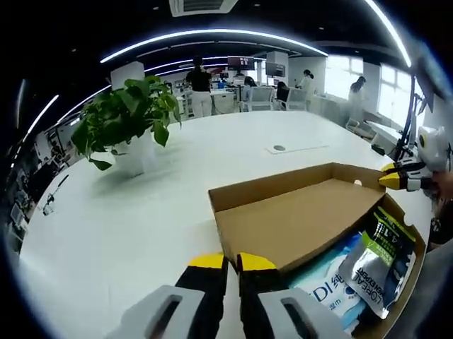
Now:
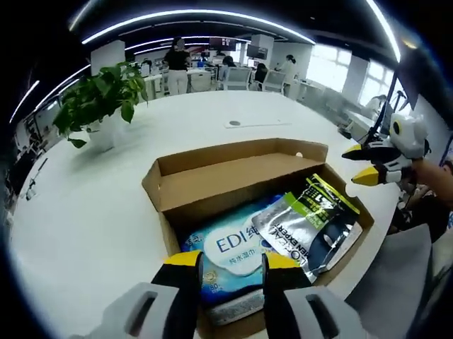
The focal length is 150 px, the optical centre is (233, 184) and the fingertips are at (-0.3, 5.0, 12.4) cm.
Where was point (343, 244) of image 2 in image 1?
[406, 274]
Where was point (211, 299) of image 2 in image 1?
out of view
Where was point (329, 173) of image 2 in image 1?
[390, 203]
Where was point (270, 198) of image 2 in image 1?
[346, 239]
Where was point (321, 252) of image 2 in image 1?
[392, 287]
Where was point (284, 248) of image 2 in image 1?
[366, 292]
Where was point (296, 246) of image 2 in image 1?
[374, 287]
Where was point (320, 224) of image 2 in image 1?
[391, 260]
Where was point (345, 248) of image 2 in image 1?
[406, 277]
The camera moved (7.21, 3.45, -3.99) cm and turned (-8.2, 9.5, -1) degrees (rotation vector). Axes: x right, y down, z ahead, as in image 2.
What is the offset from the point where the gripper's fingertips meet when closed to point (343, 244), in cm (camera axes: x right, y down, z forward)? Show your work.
Match in image 1: (406, 274)
Lens distortion: too large to triangulate
Depth by eye ≈ 16.2 cm
Right of the camera ≈ 16.2 cm
Down from the camera ≈ 8.8 cm
From the fingertips = (right, down, depth) − fingertips = (16.2, 8.8, 16.2) − (-0.3, 5.0, 12.4) = (16.5, 3.8, 3.8) cm
Between the fingers? no
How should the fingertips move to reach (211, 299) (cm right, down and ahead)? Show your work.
Match in image 1: out of view, so can't triangulate
Depth by eye ≈ 13.6 cm
Right of the camera ≈ -2.5 cm
Down from the camera ≈ 13.7 cm
From the fingertips = (right, down, depth) − fingertips = (-2.5, 13.7, 13.6) − (-0.3, 5.0, 12.4) = (-2.2, 8.7, 1.2) cm
Between the fingers? no
